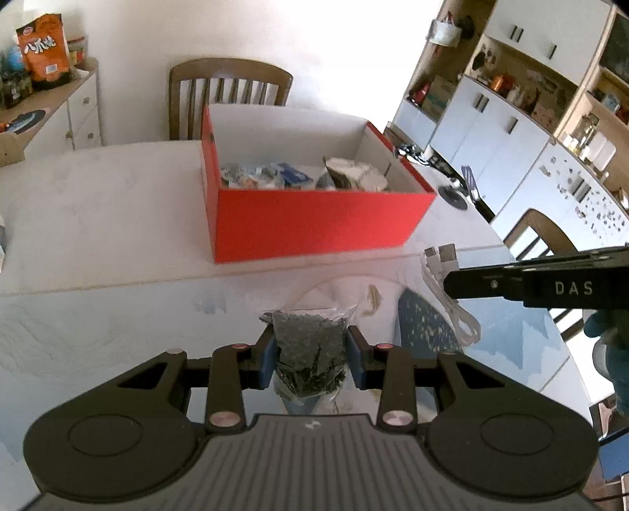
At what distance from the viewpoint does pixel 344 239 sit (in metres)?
0.370

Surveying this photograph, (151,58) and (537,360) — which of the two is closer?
(537,360)

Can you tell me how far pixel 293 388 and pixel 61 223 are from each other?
1.261ft

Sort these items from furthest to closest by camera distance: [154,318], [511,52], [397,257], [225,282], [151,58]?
[511,52] → [151,58] → [397,257] → [225,282] → [154,318]

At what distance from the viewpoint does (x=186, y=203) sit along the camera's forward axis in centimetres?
37.8

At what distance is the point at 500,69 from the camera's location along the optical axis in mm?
1818

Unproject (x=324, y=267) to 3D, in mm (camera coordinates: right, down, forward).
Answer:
(16, 6, 372)

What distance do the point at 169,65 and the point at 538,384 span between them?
1.340 metres

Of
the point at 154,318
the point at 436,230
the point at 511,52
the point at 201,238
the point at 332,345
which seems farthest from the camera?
the point at 511,52

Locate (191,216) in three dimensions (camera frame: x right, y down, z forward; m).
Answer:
(-0.160, -0.060, 0.365)

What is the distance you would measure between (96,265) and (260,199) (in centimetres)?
21.3

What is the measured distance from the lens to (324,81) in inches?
41.55

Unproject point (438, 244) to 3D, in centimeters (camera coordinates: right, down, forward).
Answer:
(22.0, -3.1, 47.9)

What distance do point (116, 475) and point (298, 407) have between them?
23.0 centimetres

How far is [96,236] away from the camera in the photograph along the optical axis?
301 millimetres

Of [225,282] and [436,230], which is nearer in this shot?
[225,282]

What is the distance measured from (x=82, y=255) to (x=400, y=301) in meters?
0.408

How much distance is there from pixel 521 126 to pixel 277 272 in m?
2.265

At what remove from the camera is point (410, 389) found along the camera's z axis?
0.236 ft

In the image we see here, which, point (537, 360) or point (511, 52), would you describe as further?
point (511, 52)

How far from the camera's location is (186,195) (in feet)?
1.275

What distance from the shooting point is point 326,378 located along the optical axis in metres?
0.141

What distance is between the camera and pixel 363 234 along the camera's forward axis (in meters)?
0.378
